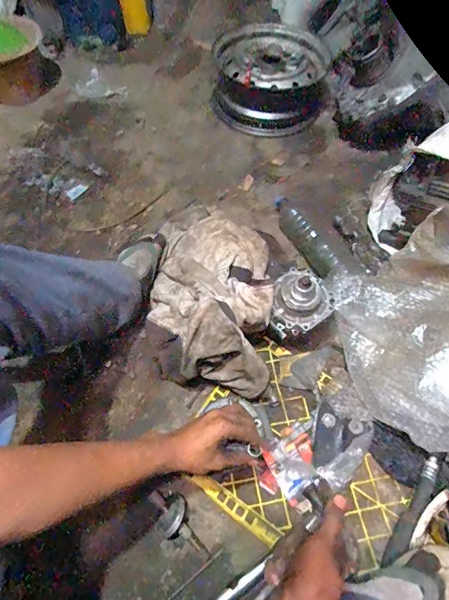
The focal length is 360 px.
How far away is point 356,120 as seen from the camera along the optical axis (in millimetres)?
944

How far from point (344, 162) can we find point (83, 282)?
0.81m

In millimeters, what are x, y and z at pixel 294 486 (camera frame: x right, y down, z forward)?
(126, 335, 654)

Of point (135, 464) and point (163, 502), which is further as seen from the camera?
point (163, 502)

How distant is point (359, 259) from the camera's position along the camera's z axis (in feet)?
2.85

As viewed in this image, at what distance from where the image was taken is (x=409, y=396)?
61.1 cm

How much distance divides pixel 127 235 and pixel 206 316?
40.9cm

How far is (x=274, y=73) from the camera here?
3.302ft

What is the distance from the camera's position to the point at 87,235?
93.2cm

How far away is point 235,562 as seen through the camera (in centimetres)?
60.6

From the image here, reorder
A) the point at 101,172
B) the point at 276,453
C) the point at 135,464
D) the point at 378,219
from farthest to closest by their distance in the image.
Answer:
1. the point at 101,172
2. the point at 378,219
3. the point at 276,453
4. the point at 135,464

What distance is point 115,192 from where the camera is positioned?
0.99 metres

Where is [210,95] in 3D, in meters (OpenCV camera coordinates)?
(-0.042, -0.620, 1.102)

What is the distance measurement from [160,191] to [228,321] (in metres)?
0.54

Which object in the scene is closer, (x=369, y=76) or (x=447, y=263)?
(x=447, y=263)

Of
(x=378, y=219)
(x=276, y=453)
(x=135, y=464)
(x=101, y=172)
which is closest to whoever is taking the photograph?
(x=135, y=464)

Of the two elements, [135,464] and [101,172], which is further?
[101,172]

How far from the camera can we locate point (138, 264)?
774mm

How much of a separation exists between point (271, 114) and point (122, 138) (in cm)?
44.0

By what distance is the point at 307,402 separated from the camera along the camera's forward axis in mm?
731

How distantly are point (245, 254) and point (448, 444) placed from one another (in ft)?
1.69

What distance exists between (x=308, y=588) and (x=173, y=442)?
0.21 m

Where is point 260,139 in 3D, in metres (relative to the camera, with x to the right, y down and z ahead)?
(0.104, -0.468, 1.058)
